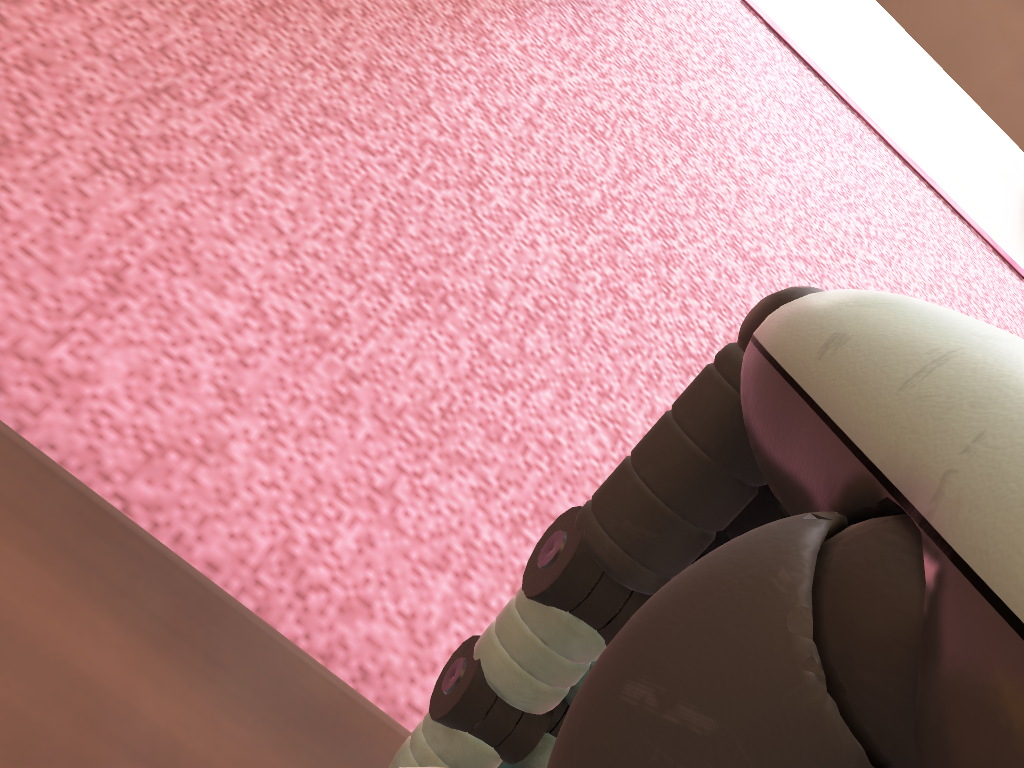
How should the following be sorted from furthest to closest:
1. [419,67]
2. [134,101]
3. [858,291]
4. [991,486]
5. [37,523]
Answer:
[419,67] > [134,101] > [37,523] > [858,291] > [991,486]

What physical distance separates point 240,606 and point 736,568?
0.547 ft

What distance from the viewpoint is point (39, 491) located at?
20.7 cm

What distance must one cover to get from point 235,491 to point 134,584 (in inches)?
2.67

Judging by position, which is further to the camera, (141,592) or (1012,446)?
(141,592)

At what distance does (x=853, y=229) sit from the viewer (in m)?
0.664

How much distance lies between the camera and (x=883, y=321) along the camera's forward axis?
9.9 centimetres

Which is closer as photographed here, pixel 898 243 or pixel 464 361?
pixel 464 361

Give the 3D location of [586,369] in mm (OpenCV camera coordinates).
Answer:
(31, -6, 403)

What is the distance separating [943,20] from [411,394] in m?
2.418

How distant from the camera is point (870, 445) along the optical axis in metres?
0.084

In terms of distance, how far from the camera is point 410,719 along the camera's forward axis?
271mm

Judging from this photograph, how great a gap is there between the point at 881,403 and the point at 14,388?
0.768 feet

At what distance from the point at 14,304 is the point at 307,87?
16.9 cm

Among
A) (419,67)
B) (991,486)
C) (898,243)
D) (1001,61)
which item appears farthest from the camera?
(1001,61)

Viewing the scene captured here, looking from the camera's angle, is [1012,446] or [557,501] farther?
[557,501]

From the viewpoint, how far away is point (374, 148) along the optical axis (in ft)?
1.297

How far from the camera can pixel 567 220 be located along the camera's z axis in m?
0.454

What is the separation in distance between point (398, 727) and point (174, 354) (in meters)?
0.131

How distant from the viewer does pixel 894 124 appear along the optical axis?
0.878 metres

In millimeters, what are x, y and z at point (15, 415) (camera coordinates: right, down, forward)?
(-129, 8, 249)

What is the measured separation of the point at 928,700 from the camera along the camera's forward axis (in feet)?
0.212

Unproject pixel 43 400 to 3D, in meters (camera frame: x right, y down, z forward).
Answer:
(-0.125, 0.004, 0.255)
